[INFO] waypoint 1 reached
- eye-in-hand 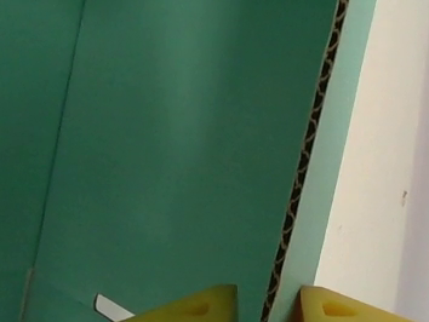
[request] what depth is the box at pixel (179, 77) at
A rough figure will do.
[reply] 134 millimetres.
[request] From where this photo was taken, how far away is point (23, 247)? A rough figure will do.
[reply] 159 millimetres.
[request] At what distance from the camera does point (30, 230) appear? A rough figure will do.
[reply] 160 millimetres.
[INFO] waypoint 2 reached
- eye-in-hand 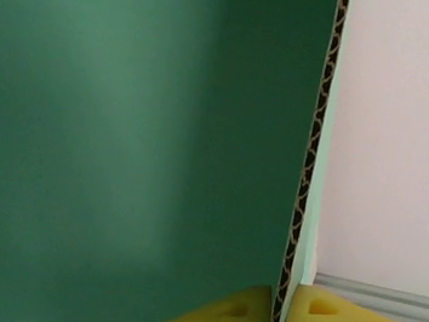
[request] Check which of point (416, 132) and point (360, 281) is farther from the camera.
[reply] Point (360, 281).
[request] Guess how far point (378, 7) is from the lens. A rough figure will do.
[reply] 511 millimetres.
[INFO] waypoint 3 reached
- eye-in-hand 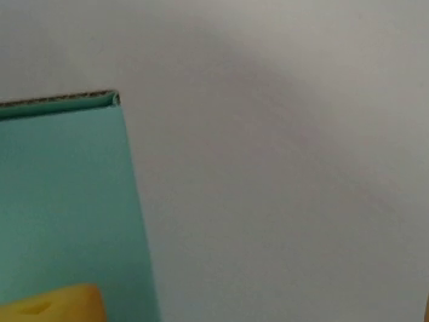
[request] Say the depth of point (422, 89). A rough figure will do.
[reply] 205 millimetres.
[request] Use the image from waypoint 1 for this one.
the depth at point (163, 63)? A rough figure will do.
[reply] 137 millimetres.
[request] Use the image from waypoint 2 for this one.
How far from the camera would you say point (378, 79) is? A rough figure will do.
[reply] 555 millimetres.
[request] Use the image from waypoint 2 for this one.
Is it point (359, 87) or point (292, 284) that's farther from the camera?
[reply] Point (359, 87).
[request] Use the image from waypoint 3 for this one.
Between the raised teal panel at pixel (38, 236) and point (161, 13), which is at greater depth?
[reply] Point (161, 13).
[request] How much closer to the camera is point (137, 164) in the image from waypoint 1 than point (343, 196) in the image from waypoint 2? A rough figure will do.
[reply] 527 millimetres.
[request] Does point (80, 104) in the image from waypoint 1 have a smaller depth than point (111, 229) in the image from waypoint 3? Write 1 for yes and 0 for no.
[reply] 0
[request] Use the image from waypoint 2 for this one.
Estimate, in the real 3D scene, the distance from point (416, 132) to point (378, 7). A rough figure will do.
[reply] 165 millimetres.
